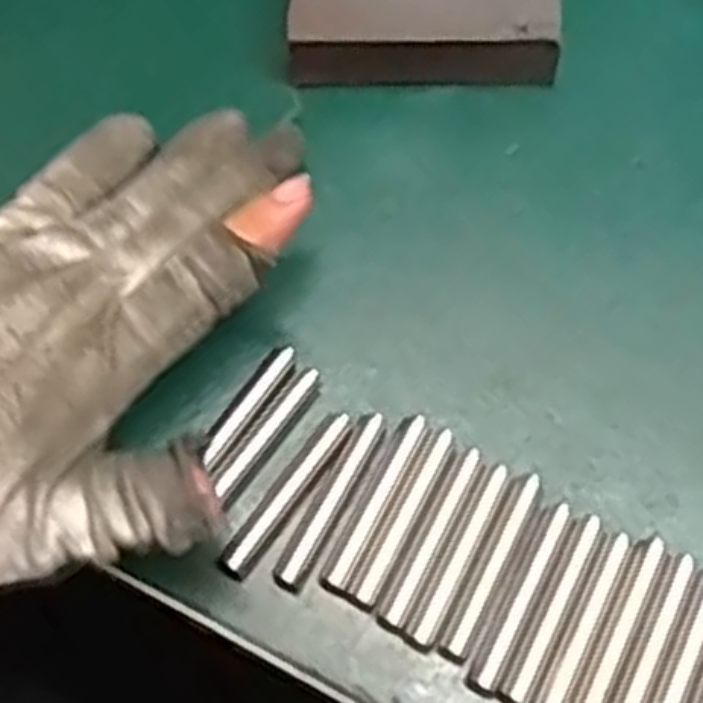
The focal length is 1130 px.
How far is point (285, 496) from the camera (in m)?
0.29
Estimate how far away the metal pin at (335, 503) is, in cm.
28.8
